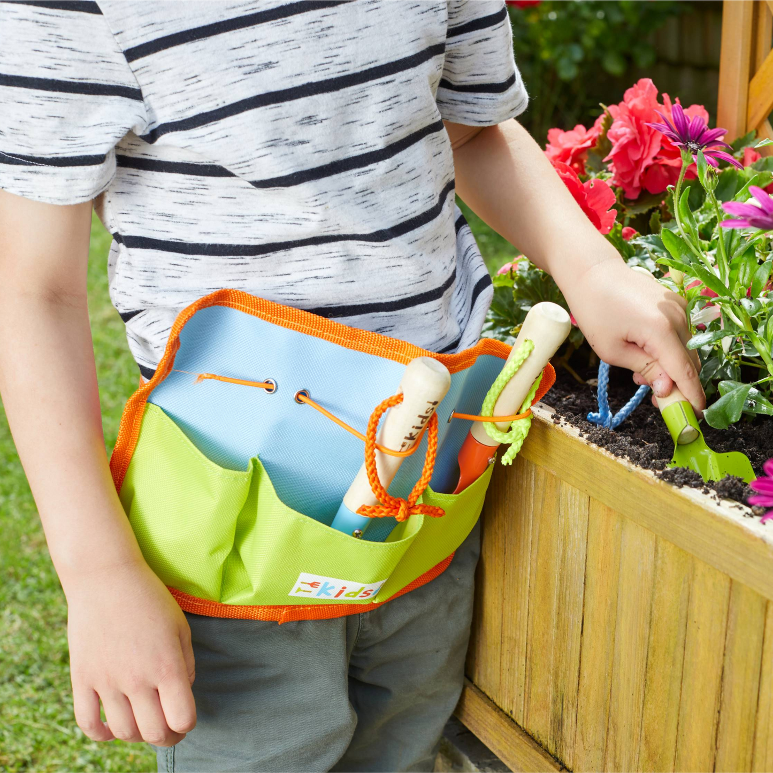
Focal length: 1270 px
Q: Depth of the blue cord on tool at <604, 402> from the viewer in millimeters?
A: about 925 millimeters
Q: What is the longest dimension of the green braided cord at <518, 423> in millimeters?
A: about 86 millimeters
